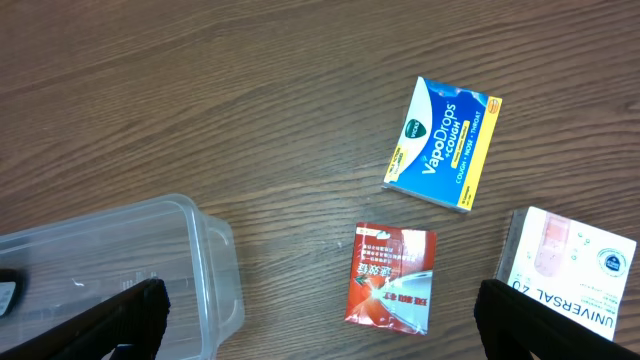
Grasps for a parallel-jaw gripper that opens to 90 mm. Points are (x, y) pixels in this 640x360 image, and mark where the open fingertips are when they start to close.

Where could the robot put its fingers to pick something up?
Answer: [[340, 266], [438, 283]]

